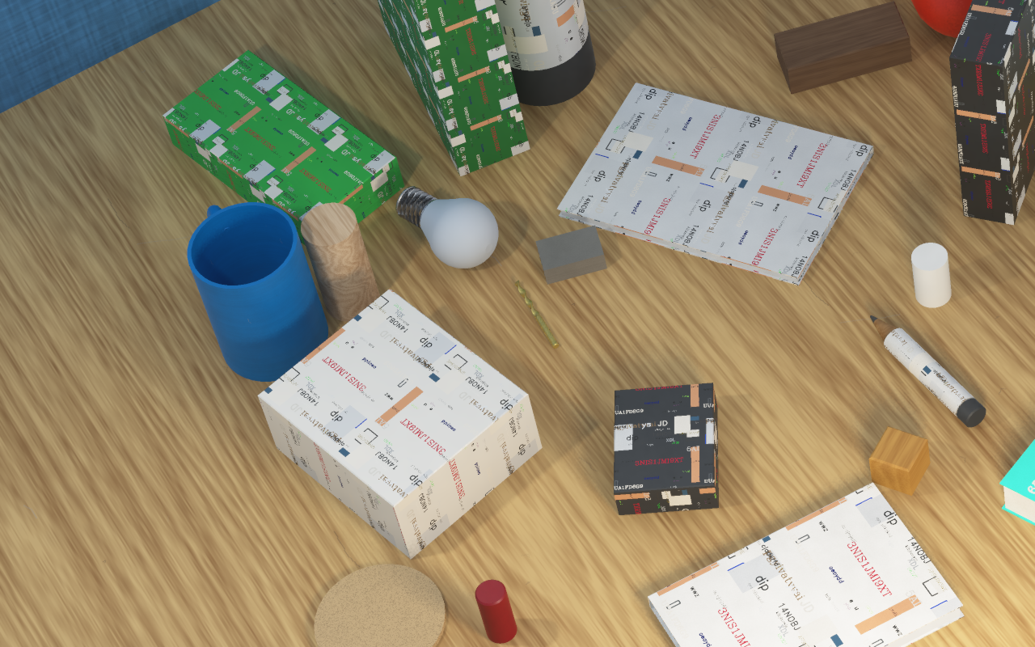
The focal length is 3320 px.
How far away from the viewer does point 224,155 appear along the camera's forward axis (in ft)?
8.25

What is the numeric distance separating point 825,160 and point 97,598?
2.037ft

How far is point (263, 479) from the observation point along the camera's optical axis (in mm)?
2358

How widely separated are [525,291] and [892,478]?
0.33 meters

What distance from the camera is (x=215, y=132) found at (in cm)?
253.1

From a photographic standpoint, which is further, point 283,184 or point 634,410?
point 283,184

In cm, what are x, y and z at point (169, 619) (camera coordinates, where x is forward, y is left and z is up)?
(229.4, 24.1, -20.5)

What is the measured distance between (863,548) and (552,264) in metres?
0.34

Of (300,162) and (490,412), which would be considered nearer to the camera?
(490,412)

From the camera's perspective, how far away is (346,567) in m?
2.30

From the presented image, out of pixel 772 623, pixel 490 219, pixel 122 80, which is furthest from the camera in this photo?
pixel 122 80

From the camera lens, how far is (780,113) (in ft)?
8.19

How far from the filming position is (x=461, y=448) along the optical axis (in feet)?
7.43

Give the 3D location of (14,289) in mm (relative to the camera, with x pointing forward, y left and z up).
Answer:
(2512, 380, 26)

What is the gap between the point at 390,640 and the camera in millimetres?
2248

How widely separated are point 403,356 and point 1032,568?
0.46 m

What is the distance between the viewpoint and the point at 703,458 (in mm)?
2271
